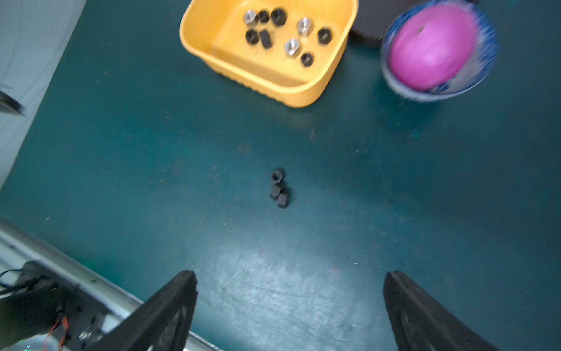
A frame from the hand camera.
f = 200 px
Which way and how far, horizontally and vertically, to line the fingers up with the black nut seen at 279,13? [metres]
0.013m to the left, 0.164m up.
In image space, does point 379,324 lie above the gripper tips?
No.
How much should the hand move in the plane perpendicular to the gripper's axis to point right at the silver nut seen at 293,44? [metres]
0.011m to the right, 0.119m up.
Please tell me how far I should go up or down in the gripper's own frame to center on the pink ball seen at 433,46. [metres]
0.106m up.
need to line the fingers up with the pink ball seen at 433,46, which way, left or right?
Right.
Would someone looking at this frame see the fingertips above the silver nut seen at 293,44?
No.
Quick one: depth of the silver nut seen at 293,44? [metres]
0.326m.
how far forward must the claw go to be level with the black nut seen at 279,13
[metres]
0.353m.
